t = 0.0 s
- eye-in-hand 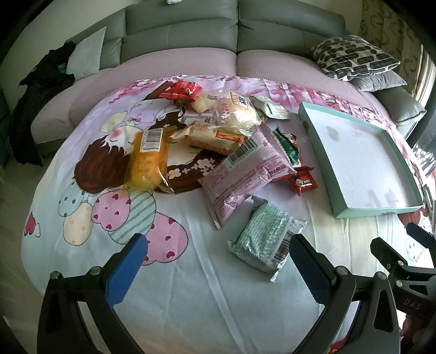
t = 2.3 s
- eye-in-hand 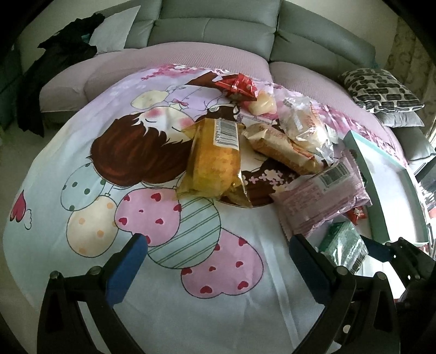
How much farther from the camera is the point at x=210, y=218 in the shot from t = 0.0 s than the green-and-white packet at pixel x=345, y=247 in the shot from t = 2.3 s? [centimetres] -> 6.3
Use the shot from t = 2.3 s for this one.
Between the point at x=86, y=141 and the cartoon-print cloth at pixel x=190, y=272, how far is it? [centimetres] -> 21.7
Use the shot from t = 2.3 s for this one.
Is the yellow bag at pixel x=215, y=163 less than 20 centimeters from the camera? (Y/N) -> Y
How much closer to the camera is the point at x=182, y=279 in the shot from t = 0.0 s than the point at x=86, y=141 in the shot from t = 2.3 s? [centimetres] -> 3.0
